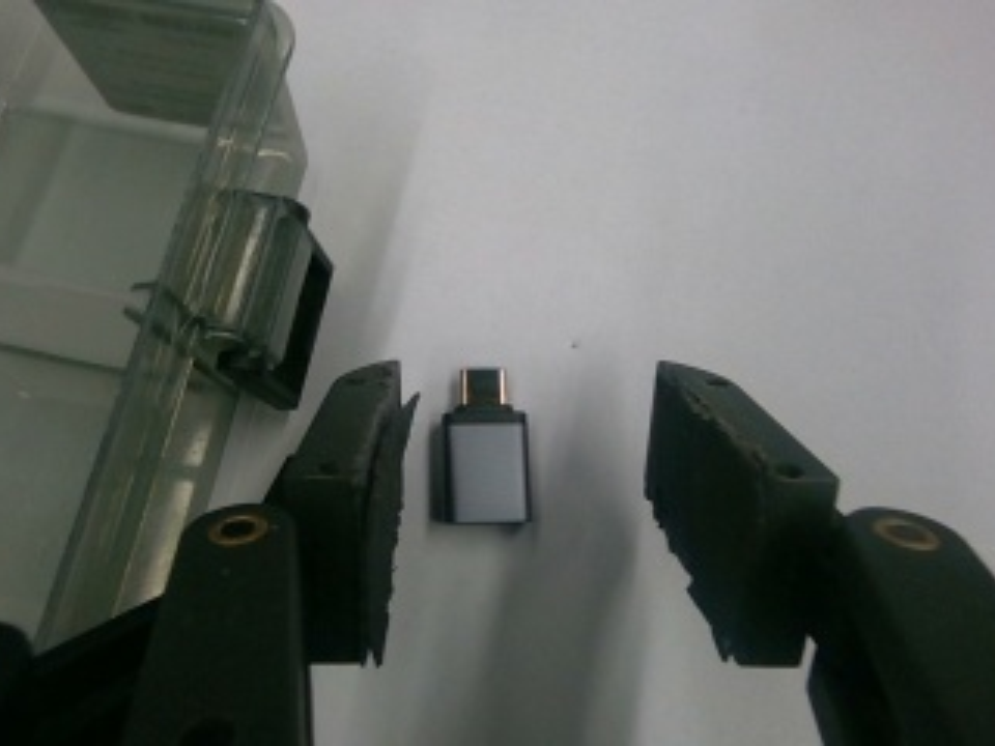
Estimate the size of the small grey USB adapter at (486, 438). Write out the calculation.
Real size ≈ 2.6 cm
Edges: (486, 371), (486, 520)
Apparent size = 520 - 371 = 149 px
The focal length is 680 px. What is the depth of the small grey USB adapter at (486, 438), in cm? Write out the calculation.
Depth = focal length * real size / apparent size = 680 * 2.6 / 149 = 11.9 cm
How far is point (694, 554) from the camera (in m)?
0.083
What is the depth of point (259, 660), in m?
0.050
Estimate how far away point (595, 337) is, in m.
0.127
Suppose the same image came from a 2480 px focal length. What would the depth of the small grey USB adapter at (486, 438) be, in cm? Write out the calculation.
Depth = focal length * real size / apparent size = 2480 * 2.6 / 149 = 43.3 cm
